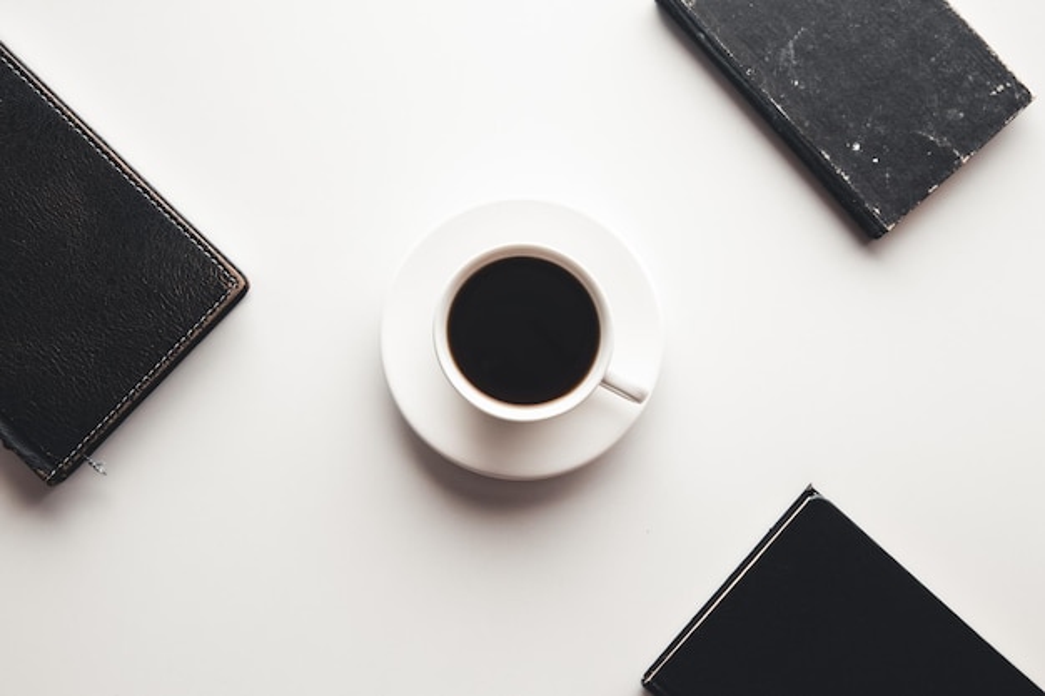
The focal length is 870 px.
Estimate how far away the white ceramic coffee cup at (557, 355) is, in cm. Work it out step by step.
Endpoints: (439, 303), (648, 397)
True size ≈ 16.2 cm
Size in pixels = √((648 - 439)² + (397 - 303)²) = 229 px
Depth = focal length · true size / size in pixels = 870 · 16.2 / 229 = 61.5 cm
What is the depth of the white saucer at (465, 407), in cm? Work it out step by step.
Endpoints: (380, 340), (664, 340)
True size ≈ 21.7 cm
Size in pixels = 664 - 380 = 284 px
Depth = focal length · true size / size in pixels = 870 · 21.7 / 284 = 66.5 cm
